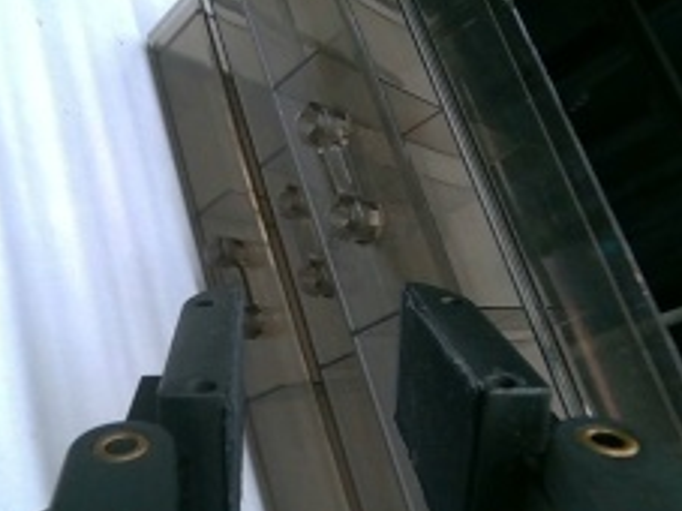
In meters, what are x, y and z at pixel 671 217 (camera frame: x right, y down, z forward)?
(0.797, -0.088, 1.697)

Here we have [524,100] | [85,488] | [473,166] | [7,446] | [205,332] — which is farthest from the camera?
[524,100]

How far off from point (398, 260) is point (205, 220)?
82 mm

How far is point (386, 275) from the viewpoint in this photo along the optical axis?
0.616 feet

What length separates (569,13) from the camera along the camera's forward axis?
1504 mm

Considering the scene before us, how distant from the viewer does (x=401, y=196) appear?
0.19 m

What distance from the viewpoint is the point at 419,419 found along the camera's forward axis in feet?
0.31

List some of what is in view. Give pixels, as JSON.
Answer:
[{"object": "clear box", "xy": [383, 232]}]

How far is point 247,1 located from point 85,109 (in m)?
0.07

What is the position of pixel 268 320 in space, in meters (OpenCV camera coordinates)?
(-0.024, 0.021, 0.212)

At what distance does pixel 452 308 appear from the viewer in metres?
0.10

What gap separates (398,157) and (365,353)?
56 mm

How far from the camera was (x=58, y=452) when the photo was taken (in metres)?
0.17

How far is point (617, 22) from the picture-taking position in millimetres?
1141

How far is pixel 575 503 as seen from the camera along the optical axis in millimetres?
65

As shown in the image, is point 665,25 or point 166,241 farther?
point 665,25

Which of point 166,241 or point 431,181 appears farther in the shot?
point 166,241
